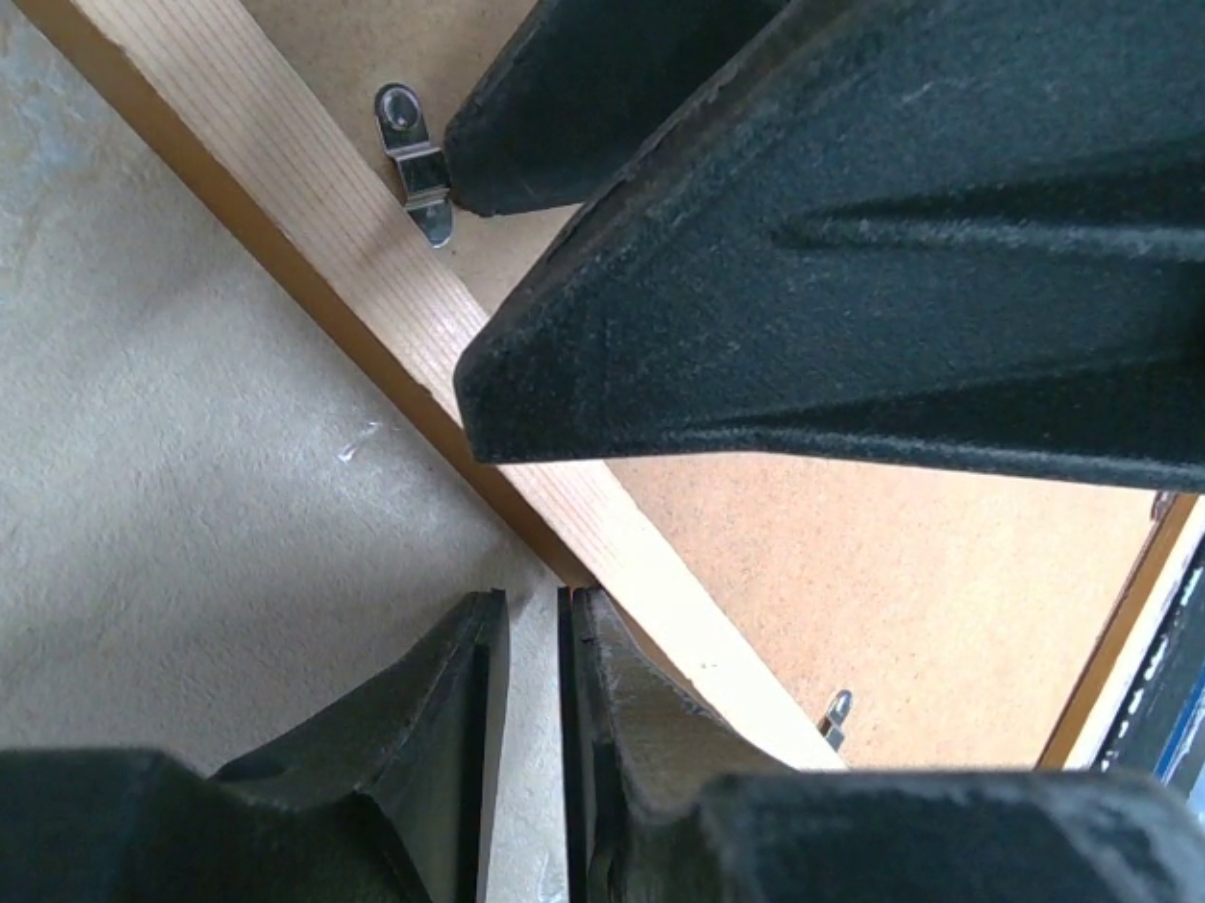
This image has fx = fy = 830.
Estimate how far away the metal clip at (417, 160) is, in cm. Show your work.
Actual span ≈ 2.3 cm
Edges: (391, 85), (445, 241)
Span in the image = √((445 - 391)² + (241 - 85)²) = 165 px
Depth = focal length × actual span / span in the image = 830 × 2.3 / 165 = 11.6 cm
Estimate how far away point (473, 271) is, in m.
0.14
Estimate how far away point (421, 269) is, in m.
0.11
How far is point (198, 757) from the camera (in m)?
0.13
